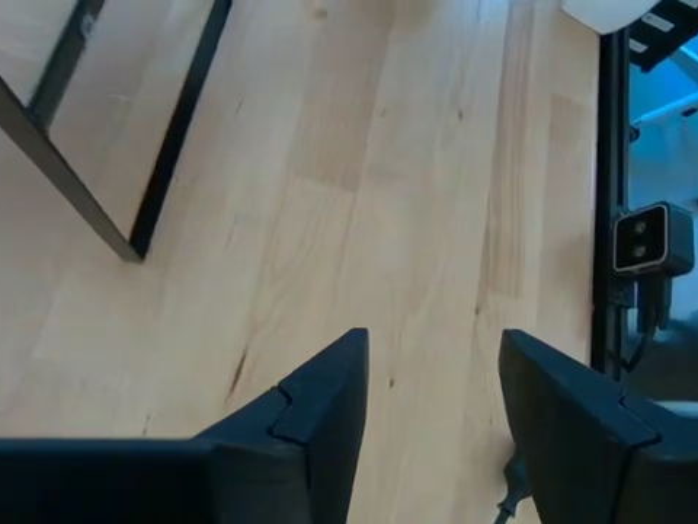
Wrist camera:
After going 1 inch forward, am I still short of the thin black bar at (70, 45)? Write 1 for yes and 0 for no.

1

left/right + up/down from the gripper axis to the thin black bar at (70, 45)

Left 3.9 inches; up 2.7 inches.

